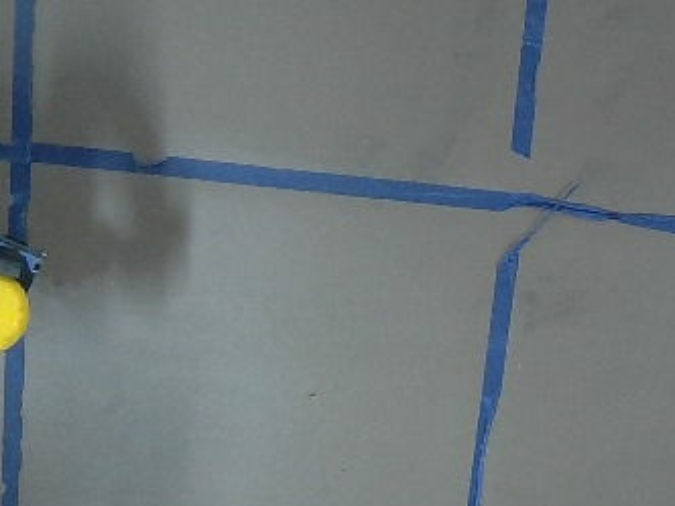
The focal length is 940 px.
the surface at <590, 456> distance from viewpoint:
47.5 cm
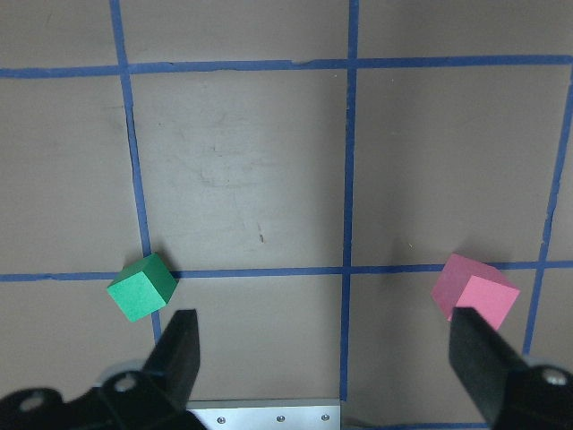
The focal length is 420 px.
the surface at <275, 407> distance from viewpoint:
56.3 cm
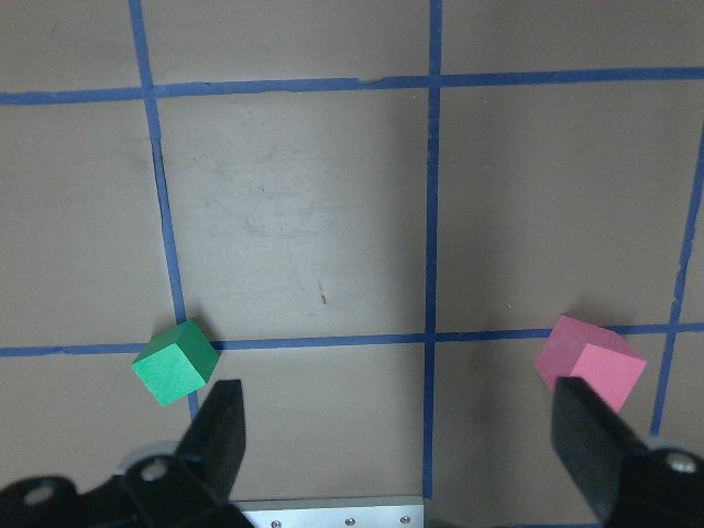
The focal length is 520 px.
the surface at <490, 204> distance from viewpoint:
46.4 cm
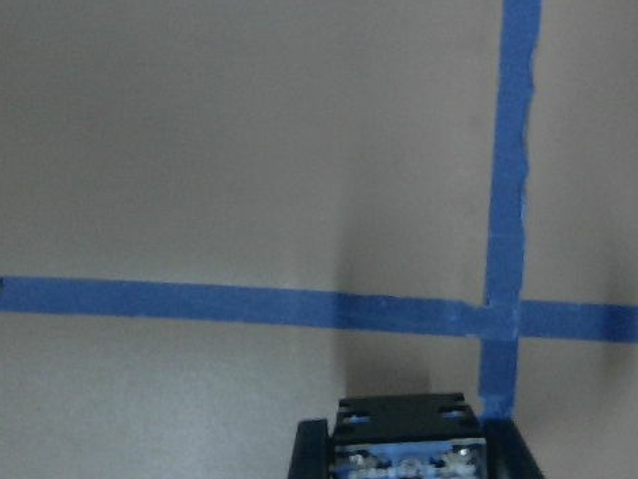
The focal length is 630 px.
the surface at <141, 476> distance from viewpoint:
18.1 cm
